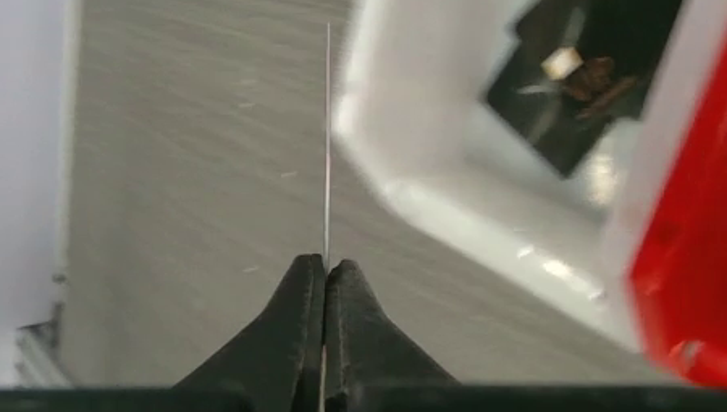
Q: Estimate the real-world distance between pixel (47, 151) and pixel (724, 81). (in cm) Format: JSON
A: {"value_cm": 65.6}
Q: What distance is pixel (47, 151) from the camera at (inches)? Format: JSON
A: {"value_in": 27.0}
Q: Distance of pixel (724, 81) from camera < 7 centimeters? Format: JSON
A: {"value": false}
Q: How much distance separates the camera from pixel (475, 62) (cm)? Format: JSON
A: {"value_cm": 28.4}
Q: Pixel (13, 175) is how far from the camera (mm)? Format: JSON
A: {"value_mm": 672}
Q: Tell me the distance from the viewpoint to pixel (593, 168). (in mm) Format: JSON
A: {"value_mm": 272}
